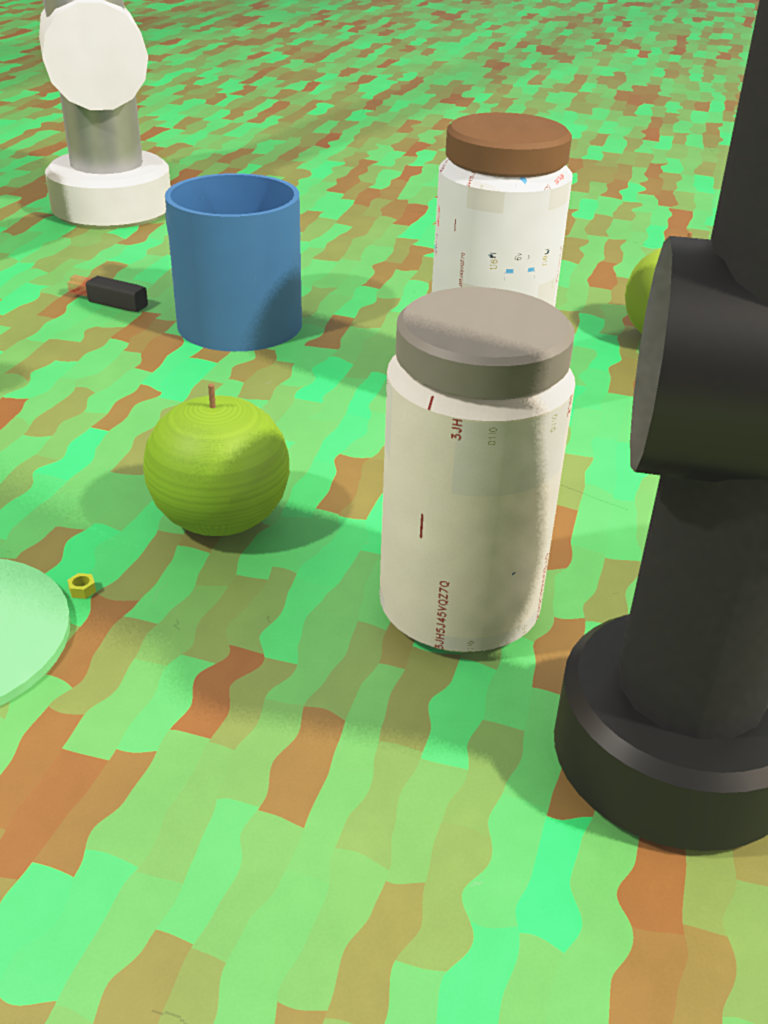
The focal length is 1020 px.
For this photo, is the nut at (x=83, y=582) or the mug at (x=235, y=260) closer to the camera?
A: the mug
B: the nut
B: the nut

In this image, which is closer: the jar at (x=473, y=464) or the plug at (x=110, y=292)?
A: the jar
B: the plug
A: the jar

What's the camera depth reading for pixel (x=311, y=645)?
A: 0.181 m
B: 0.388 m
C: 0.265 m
B: 0.388 m

